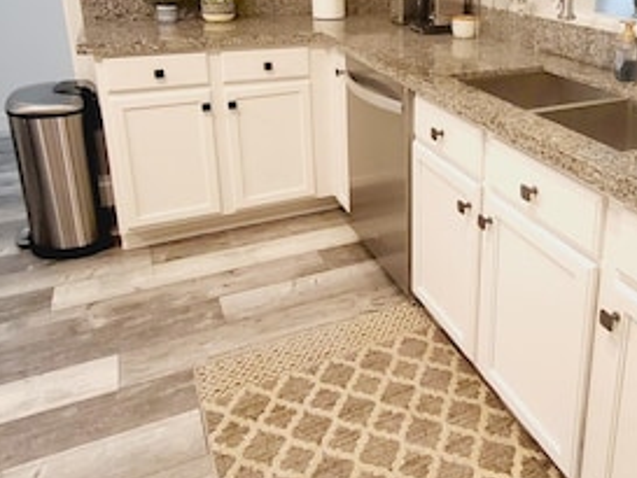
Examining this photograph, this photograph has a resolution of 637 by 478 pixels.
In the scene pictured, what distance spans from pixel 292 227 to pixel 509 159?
1.65m

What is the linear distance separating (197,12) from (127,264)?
1.17 m

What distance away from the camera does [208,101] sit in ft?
8.45

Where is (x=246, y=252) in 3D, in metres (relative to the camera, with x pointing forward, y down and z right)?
(2.78, 0.03, -0.27)

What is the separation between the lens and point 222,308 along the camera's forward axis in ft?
7.97

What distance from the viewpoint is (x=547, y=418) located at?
1.49m

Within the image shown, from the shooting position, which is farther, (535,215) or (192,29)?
(192,29)

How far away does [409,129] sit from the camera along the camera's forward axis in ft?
6.30

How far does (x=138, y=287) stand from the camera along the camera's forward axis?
2618 millimetres

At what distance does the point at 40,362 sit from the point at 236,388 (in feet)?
2.15

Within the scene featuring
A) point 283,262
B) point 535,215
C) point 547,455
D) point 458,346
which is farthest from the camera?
point 283,262

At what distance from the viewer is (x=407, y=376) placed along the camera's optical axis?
198 centimetres

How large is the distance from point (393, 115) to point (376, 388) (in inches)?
33.6

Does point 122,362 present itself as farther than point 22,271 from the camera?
No

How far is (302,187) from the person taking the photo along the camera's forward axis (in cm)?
287

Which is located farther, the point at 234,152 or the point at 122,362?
the point at 234,152

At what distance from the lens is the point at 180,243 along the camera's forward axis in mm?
2917

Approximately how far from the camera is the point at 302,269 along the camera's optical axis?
261 cm

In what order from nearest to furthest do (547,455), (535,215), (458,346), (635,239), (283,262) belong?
(635,239)
(535,215)
(547,455)
(458,346)
(283,262)

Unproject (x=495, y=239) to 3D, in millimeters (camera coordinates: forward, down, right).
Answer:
(1558, 0, 470)

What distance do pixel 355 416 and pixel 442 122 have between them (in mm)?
868

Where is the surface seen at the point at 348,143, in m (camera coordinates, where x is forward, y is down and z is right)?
(2.53, -0.40, 0.14)

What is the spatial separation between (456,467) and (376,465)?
20 centimetres
